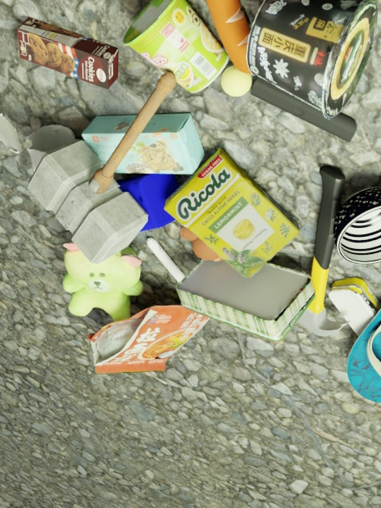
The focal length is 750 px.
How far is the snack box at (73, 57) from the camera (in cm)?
106.0
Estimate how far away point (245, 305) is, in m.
1.16
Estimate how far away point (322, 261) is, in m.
1.12
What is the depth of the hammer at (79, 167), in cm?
102.6
